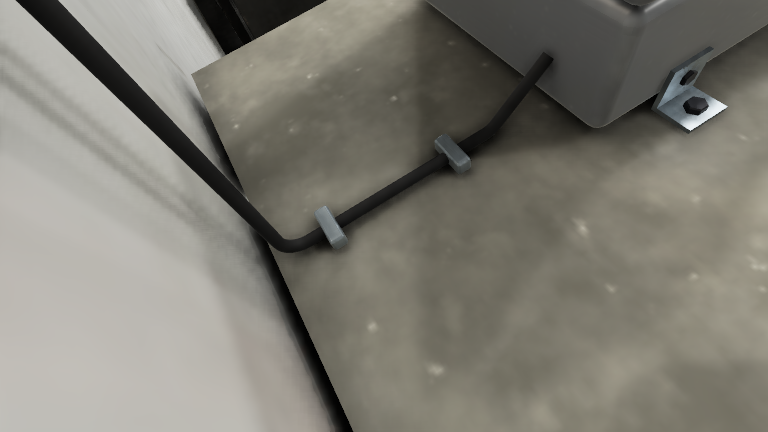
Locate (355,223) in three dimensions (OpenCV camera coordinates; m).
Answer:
(-0.018, 0.005, 0.249)

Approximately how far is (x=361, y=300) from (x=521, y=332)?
0.281 feet

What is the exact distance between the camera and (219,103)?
33.6 centimetres

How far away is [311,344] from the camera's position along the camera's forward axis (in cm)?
25.5

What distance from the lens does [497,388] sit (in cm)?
18.7

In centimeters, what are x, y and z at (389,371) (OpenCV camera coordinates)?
(0.3, 7.9, 20.1)

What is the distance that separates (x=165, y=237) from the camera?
5.72 inches

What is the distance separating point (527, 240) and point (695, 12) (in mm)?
134

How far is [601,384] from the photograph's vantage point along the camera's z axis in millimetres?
179

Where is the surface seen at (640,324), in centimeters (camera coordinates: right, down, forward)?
(12.2, 5.1, 18.8)

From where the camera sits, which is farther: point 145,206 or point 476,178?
point 476,178

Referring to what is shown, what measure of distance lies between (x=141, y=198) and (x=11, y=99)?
48 mm

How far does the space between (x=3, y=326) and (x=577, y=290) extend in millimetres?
212

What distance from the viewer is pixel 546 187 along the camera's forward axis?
0.767 feet

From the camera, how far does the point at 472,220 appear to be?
0.233m

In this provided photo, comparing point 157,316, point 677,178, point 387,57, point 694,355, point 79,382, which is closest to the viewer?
point 79,382

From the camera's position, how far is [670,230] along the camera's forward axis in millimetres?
207

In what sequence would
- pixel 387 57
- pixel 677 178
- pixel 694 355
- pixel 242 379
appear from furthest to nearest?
pixel 387 57 → pixel 677 178 → pixel 694 355 → pixel 242 379

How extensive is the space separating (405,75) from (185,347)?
251mm

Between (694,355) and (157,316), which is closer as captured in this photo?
(157,316)

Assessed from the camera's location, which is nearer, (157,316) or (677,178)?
(157,316)

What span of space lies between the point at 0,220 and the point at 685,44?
281mm

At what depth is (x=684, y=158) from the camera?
225mm
